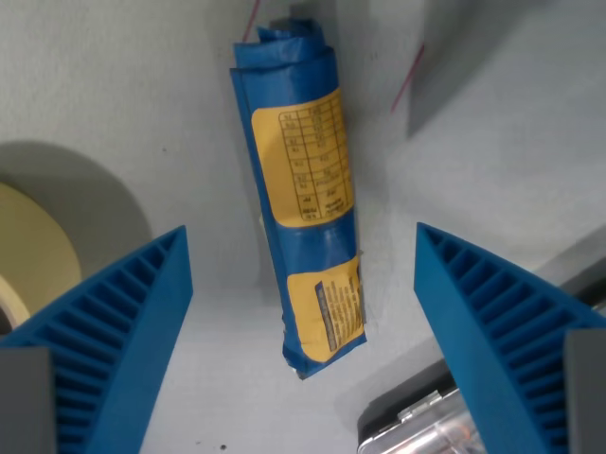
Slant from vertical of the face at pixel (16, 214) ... 1°
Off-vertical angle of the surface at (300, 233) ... 79°
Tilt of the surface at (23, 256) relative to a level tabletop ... 88°
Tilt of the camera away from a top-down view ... 26°
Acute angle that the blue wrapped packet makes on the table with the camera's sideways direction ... 82°
